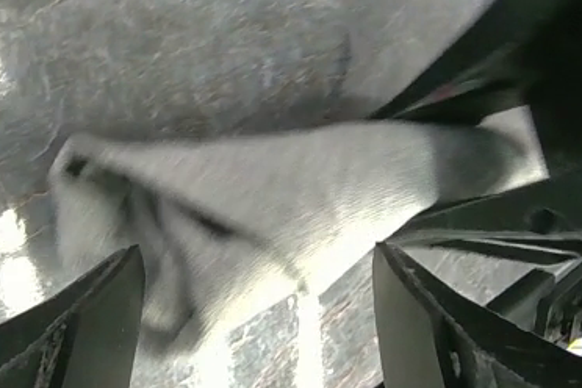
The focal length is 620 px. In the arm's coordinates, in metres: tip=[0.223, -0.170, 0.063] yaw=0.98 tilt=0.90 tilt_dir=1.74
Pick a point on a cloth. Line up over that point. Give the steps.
Cloth: pixel (243, 224)
Where the gripper would land: (238, 251)
Error right in the image ≈ 0.005 m
Error up in the image ≈ 0.006 m
Image right, in the arm's axes = (cos(yaw), sin(yaw)) = (cos(0.98), sin(0.98)) = (0.557, 0.830)
Image up, in the arm's axes = (-sin(yaw), cos(yaw)) = (-0.830, 0.557)
Move = error right * image right + error up * image up = 0.005 * (0.557, 0.830) + 0.006 * (-0.830, 0.557) = (-0.002, 0.007) m
Target = tip + move = (0.223, -0.170) + (-0.002, 0.007) = (0.221, -0.163) m
Length of the move = sqrt((-0.002)^2 + 0.007^2) = 0.007 m
Lined up to begin with (within 0.02 m)? 0.007 < 0.02, so yes
